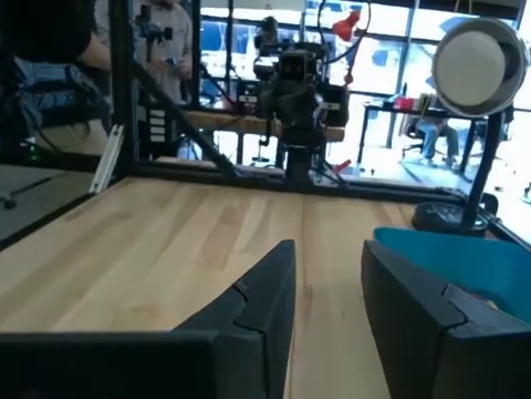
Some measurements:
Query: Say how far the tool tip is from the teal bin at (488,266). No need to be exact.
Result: 43 centimeters
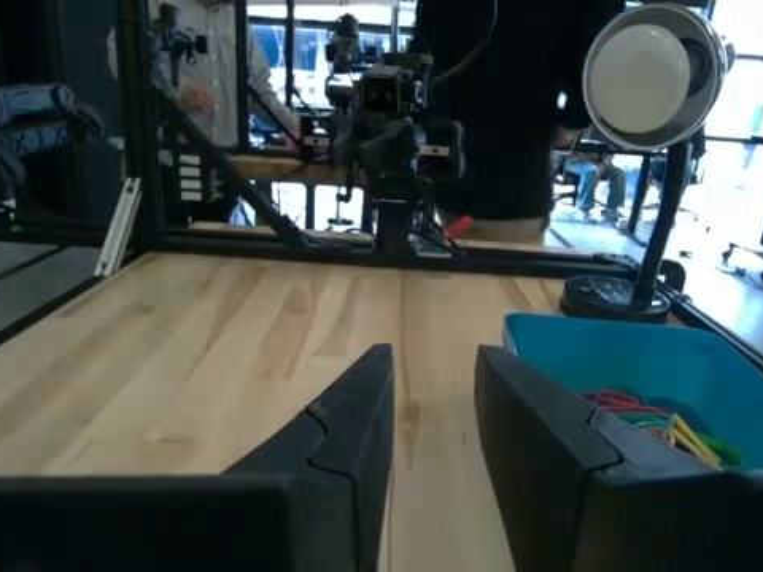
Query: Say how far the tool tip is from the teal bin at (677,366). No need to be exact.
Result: 43 centimeters
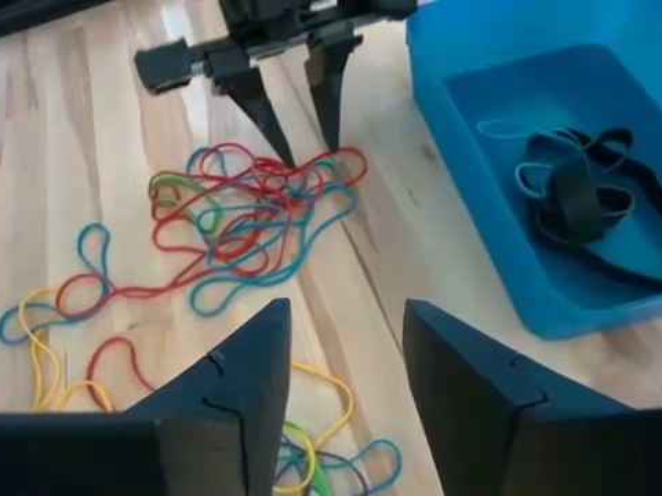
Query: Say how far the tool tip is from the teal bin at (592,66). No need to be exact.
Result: 38 centimeters
